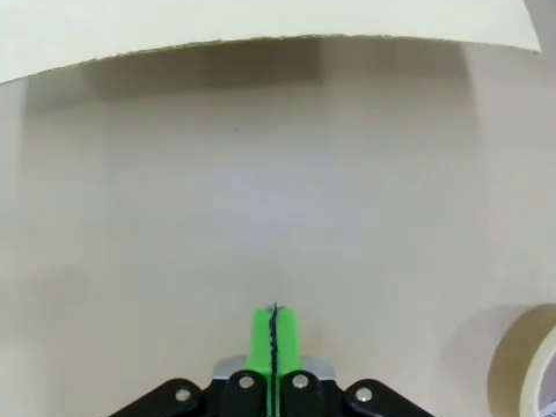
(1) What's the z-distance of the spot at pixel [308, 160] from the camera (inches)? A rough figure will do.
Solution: 11 inches
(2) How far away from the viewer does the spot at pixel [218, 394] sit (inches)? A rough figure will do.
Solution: 4 inches
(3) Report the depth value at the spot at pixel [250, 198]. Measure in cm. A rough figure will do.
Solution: 28 centimetres
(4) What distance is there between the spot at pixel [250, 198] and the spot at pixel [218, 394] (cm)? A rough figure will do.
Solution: 19 centimetres
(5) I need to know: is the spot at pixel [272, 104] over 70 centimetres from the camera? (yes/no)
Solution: no
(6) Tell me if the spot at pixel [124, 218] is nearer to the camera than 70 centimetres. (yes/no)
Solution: yes
